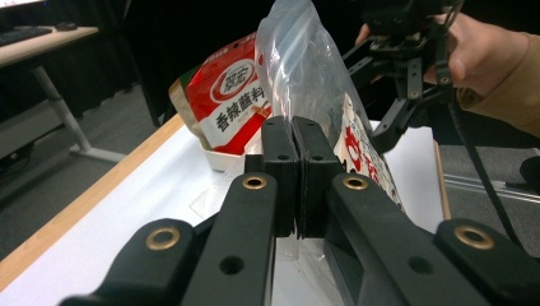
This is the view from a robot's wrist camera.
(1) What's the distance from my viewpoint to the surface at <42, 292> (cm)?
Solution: 33.4 cm
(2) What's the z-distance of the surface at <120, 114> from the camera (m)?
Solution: 2.216 m
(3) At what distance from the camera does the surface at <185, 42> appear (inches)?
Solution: 51.8 in
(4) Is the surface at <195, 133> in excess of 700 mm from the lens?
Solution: no
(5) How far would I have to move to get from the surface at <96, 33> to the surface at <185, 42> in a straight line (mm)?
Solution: 365 mm
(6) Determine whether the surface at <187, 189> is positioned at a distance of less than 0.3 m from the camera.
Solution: no
